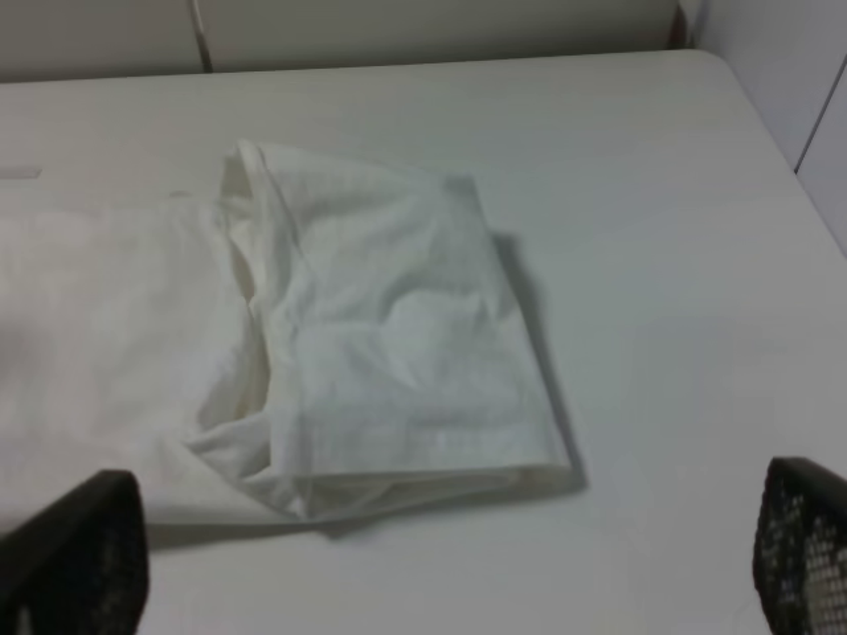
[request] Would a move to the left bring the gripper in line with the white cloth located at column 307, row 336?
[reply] Yes
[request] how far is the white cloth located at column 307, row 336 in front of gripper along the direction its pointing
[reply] Approximately 0.300 m.
